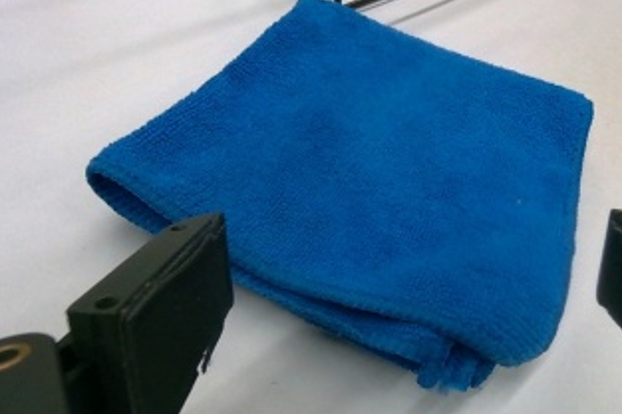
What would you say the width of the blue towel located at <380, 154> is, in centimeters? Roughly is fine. 16 centimeters.
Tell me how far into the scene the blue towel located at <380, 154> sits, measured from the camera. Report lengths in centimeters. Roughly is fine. 17 centimeters.
